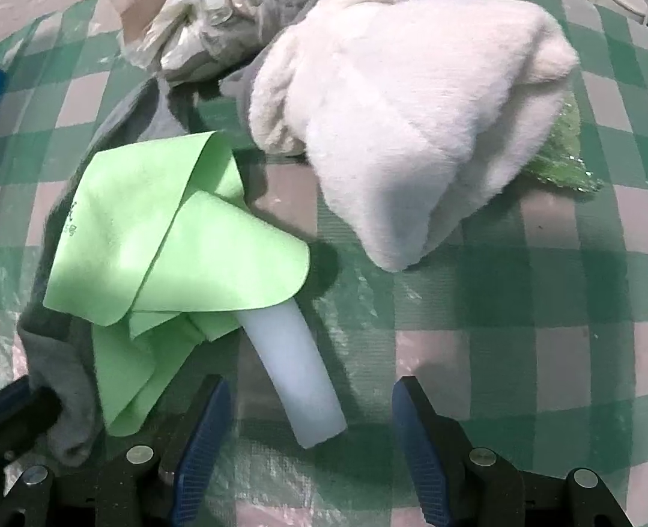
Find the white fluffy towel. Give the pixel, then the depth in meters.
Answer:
(408, 101), 0.074 meters

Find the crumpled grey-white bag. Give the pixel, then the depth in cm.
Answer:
(216,32), 12.9 cm

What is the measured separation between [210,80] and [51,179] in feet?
0.324

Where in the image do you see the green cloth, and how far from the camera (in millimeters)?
(168,239), 122 millimeters

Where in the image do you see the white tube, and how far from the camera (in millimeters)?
(294, 377), 122 millimeters

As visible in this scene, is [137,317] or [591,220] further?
[591,220]

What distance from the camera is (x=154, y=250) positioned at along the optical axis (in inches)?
4.70

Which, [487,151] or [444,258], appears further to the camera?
[444,258]

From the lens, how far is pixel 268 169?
155 mm

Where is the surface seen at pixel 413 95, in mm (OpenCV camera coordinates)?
(20, -37, 74)

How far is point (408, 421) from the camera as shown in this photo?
0.100 m

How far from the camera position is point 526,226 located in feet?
0.474

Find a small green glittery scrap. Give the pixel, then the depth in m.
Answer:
(561, 155), 0.133 m

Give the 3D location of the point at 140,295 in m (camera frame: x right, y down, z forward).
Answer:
(-0.063, 0.010, 0.116)

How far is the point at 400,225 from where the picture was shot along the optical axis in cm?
9.4

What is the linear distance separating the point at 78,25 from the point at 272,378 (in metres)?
0.254

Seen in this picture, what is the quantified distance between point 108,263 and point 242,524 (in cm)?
11.2

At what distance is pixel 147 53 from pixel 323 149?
100mm

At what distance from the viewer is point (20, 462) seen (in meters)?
0.117

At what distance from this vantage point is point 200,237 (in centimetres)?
12.3

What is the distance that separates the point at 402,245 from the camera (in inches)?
4.03

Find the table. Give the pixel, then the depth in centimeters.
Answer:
[594,287], 13.5 centimeters

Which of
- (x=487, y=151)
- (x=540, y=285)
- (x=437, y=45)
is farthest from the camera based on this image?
(x=540, y=285)
